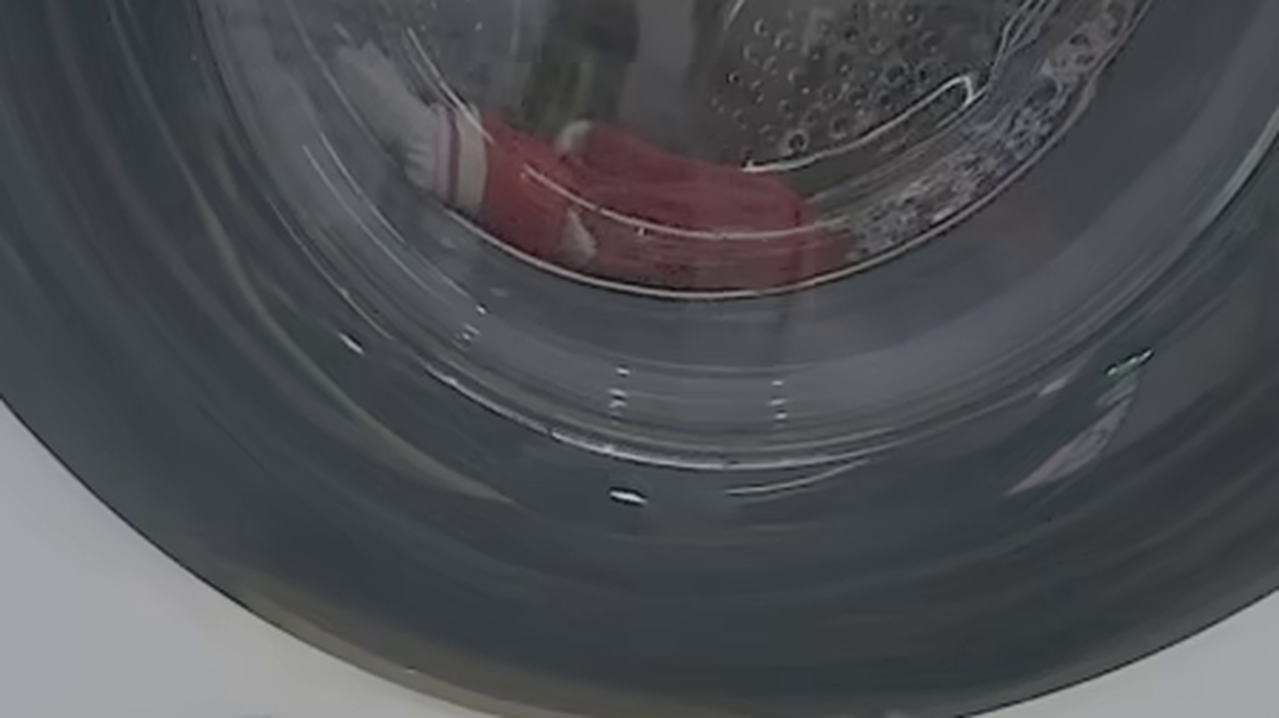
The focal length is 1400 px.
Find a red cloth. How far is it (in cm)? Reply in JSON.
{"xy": [673, 223], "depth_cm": 46.3}
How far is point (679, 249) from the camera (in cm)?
46.7
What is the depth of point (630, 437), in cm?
42.3
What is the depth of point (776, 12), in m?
0.413
